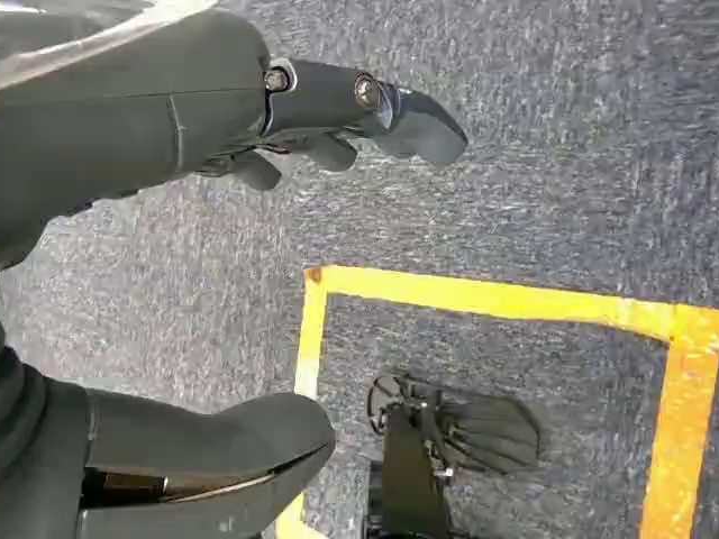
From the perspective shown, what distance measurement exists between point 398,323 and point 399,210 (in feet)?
0.529

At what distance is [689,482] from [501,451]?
0.188 meters

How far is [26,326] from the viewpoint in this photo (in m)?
1.263

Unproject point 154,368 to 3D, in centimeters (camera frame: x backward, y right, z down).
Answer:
(-97.8, -43.0, 20.8)

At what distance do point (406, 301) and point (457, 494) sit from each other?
263 mm

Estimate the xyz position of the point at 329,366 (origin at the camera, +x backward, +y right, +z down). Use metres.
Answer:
(-0.745, -0.048, 0.150)

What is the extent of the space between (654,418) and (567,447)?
9.7 cm

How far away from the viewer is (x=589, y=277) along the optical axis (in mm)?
570

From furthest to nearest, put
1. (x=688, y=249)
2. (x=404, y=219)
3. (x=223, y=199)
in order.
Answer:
(x=223, y=199), (x=404, y=219), (x=688, y=249)

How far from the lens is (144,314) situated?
996 millimetres

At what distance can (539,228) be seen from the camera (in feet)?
1.964

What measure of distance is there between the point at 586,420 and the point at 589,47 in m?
0.433

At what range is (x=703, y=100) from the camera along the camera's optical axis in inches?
20.60

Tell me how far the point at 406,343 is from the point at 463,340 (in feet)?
0.270

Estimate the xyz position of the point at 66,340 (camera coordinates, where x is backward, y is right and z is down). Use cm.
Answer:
(-115.3, -73.5, 17.9)

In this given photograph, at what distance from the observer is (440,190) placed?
66.3cm

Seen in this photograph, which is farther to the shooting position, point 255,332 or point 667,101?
point 255,332

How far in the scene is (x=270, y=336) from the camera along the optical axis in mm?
812

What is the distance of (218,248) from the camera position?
0.883 m

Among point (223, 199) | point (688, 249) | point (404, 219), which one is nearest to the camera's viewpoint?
point (688, 249)

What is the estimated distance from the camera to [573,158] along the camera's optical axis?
0.582m

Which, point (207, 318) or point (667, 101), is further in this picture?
point (207, 318)

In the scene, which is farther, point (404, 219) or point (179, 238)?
point (179, 238)
